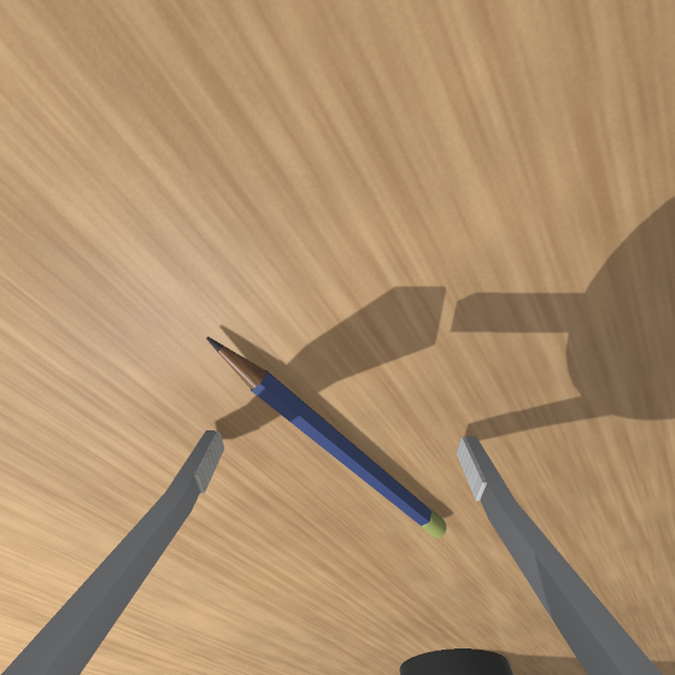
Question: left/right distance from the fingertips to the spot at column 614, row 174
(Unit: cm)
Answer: 6.6cm to the right or so.

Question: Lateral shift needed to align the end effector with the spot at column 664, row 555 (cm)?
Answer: 17.3cm to the right, approximately.

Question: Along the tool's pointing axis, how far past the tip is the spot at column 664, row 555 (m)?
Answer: The spot at column 664, row 555 is 0.006m ahead.

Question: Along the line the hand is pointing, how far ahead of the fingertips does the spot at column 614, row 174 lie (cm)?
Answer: 0.5cm along the approach axis.

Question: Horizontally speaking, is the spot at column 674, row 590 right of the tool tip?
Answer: Yes.

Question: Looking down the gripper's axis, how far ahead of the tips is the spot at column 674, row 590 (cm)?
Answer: 0.6cm in the pointing direction.

